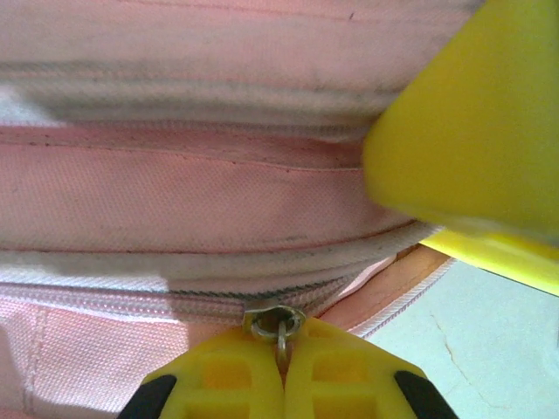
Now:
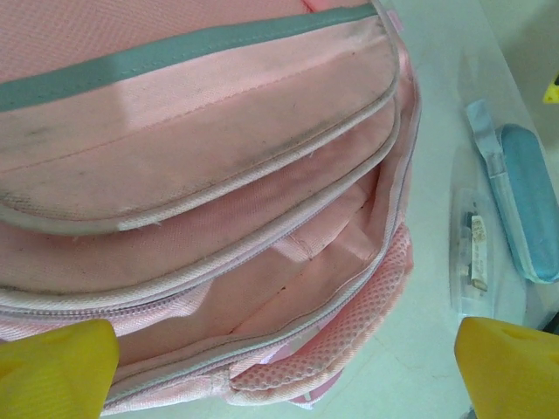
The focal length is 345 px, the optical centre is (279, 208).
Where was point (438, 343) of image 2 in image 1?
[529, 385]
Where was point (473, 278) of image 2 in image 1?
out of view
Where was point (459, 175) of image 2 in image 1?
out of view
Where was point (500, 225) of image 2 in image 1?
out of view
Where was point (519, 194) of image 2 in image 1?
out of view
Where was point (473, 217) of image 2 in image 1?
out of view
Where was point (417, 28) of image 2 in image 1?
out of view
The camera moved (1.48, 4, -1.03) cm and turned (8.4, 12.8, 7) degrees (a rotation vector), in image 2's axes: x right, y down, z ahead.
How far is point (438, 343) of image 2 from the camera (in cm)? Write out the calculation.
In image 1: (529, 385)
Lens distortion: small
Without the rotation = (529, 385) rotated by (-8.4, -12.8, -7) degrees = (461, 398)
Disparity in y = 398 - 343 = 55 px
Pixels from centre = 398 - 208 = 190 px
Depth = (focal length * move down - pixels from centre * move ahead) / disparity = (345 * 4 - 190 * (-1.03)) / 55 = (1380 - (-195.7)) / 55 = 1575.7 / 55 = 28.6 cm
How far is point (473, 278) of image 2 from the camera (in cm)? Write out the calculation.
In image 1: out of view, so can't triangulate
Depth by eye ≈ 32.8 cm
